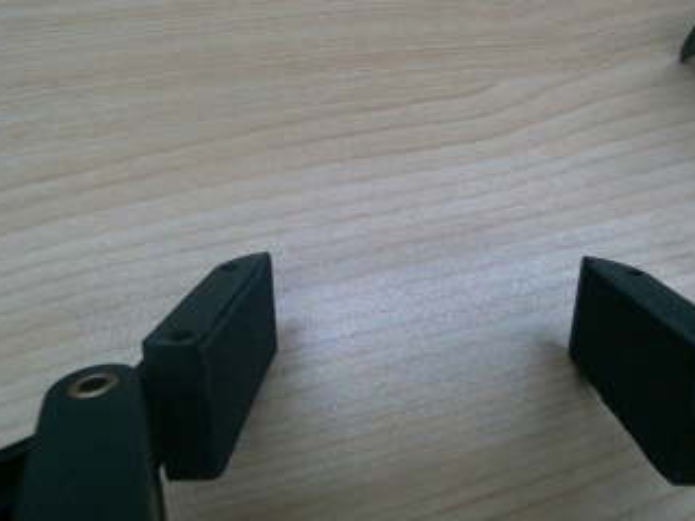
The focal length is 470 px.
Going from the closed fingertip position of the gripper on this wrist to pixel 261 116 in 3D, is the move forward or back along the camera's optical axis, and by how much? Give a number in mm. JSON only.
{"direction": "forward", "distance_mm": 33}

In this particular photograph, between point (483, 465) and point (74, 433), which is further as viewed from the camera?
point (483, 465)

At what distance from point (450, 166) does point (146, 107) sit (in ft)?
0.309

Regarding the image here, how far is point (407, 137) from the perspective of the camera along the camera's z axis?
5.48 inches

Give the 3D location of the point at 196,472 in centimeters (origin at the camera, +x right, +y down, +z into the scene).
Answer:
(-2.2, 3.1, 7.0)

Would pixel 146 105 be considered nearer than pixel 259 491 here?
No

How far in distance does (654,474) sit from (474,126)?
10.1cm

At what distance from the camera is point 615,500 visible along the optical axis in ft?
0.299

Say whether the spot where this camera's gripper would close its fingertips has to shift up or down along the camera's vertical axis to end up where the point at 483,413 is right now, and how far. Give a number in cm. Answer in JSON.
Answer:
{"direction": "down", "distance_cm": 2.6}

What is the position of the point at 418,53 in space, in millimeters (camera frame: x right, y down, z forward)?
(24, -70, 156)

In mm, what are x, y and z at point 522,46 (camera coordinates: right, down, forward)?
(60, -73, 156)

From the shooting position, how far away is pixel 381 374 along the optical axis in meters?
0.107

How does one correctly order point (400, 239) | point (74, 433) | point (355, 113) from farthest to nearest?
point (355, 113)
point (400, 239)
point (74, 433)

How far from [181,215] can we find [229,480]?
0.068m

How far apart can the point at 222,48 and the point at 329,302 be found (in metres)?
0.100

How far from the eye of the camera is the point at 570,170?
13.2 cm

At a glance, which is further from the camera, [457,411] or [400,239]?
[400,239]

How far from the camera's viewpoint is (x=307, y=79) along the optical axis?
15.2 centimetres

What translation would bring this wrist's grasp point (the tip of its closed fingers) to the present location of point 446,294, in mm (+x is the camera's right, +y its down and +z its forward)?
(7, 1, 3)

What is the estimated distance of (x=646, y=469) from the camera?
0.307 feet

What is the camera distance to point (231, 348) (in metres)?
0.076

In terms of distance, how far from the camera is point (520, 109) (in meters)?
0.143

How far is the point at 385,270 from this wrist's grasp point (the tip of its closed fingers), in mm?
12

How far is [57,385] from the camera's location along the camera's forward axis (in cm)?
6.7

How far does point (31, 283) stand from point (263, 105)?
3.12 inches

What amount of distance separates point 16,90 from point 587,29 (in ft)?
0.623

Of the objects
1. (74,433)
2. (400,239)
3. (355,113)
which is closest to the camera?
(74,433)
